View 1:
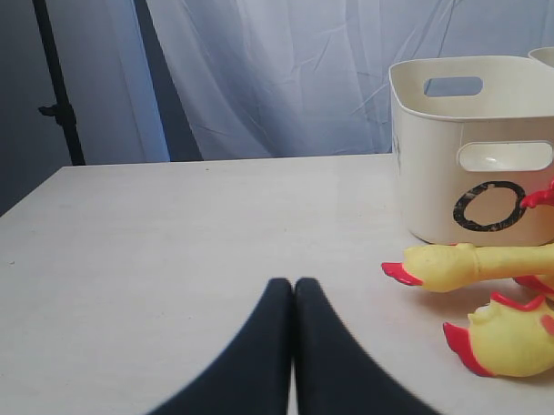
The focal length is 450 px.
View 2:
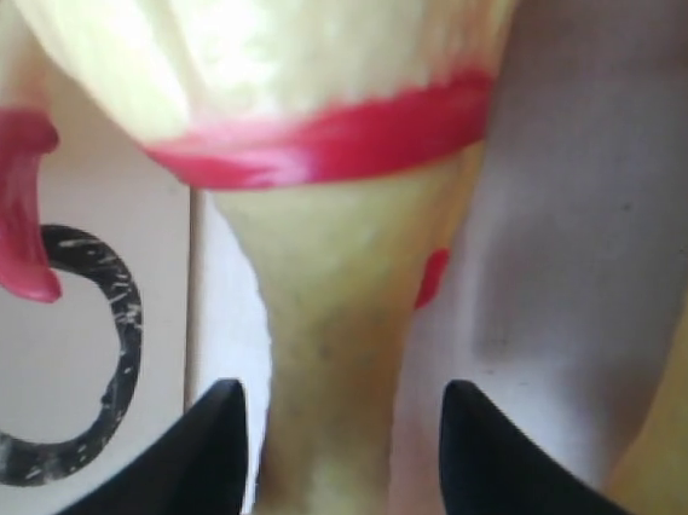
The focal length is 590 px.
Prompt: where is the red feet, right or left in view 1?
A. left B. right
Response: B.

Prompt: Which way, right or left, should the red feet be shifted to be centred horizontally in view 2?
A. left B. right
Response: B.

